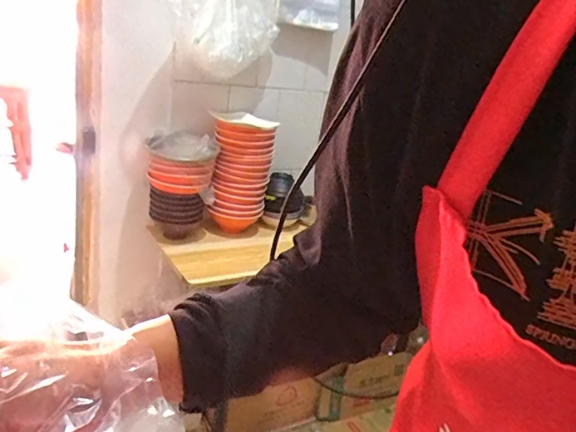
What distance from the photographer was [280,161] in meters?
1.851

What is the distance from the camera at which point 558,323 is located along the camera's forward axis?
0.218m

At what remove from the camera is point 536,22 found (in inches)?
8.41

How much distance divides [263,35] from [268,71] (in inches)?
7.84

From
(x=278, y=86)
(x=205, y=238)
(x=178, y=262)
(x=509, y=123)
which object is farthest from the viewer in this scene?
(x=278, y=86)

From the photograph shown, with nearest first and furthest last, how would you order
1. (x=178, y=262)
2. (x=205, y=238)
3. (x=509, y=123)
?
(x=509, y=123) → (x=178, y=262) → (x=205, y=238)

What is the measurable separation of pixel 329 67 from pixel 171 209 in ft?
2.895

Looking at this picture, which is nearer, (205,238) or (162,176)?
(162,176)

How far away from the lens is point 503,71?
22.8 centimetres

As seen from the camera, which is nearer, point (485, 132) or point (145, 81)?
point (485, 132)

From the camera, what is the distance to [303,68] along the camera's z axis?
1831 mm

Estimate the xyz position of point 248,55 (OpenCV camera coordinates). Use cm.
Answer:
(-12.7, -51.7, 152.2)

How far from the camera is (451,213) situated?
241 mm

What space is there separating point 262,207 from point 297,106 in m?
0.430

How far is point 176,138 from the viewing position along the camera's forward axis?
1.518 meters

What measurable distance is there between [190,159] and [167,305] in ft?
1.783

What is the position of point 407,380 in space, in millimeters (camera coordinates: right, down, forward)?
(122, 169, 495)

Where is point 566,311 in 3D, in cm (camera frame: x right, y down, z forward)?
(12.1, 4.1, 21.5)

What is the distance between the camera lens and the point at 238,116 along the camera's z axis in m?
1.686

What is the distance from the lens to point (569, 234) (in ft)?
0.672

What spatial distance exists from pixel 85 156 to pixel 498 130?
1550 mm

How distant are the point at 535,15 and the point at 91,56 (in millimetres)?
1483

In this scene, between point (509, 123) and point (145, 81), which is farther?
point (145, 81)
